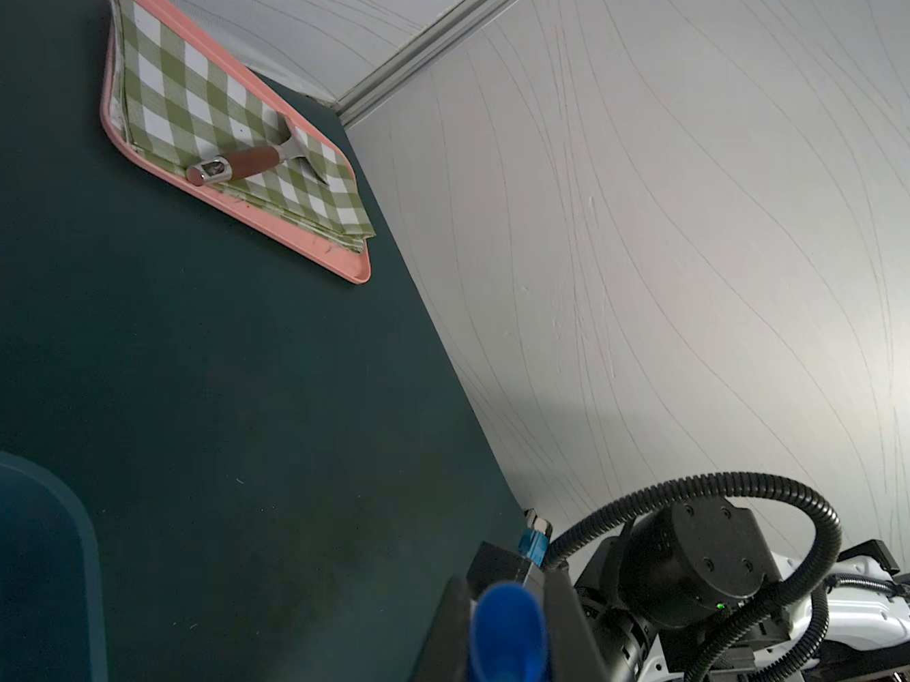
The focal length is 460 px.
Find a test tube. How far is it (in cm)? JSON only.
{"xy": [509, 634], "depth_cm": 7.4}
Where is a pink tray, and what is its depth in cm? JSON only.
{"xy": [350, 264], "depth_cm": 58.0}
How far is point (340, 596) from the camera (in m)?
0.385
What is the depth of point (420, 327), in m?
0.692
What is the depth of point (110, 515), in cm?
26.7
